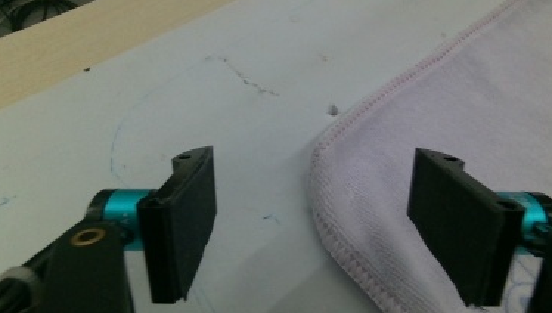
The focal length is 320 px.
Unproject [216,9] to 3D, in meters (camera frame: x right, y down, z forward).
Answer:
(-0.034, -0.084, 0.182)

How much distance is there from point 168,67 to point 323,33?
3.31 inches

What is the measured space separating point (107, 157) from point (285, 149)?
7.6 cm

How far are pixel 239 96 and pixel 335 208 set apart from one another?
0.227ft

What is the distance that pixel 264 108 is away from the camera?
15.0 centimetres

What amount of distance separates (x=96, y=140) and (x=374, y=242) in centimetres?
12.4

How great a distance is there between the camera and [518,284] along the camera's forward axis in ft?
0.37

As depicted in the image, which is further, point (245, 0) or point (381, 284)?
point (245, 0)

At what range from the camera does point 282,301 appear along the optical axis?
0.365 ft

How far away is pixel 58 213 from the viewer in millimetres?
126

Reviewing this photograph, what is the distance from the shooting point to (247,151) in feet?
0.46

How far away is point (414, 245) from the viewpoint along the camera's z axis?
119 millimetres

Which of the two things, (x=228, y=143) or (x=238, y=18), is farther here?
(x=238, y=18)

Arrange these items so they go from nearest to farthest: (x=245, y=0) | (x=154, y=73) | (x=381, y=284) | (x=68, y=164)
(x=381, y=284) < (x=68, y=164) < (x=154, y=73) < (x=245, y=0)

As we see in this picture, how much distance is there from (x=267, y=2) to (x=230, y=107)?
0.255 feet

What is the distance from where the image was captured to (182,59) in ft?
0.54

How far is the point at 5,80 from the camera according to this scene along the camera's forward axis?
17.8 cm

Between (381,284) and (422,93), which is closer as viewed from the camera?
(381,284)

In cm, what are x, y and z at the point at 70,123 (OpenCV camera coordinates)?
(-9.2, -1.5, 14.5)

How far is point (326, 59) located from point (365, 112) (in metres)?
0.04

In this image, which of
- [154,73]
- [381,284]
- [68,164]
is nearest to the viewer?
[381,284]

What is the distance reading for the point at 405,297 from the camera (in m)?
0.11

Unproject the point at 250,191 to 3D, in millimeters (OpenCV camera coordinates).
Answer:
(-10, 14, 130)
